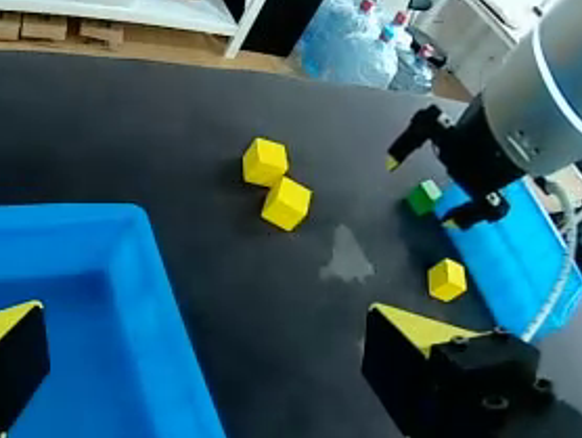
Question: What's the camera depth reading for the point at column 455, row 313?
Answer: About 18.3 in.

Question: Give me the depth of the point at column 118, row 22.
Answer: About 58.9 in.

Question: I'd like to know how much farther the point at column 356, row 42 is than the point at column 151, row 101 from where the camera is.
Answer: About 54.1 in.

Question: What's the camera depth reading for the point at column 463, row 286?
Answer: About 17.7 in.

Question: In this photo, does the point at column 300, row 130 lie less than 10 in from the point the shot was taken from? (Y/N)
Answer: N.

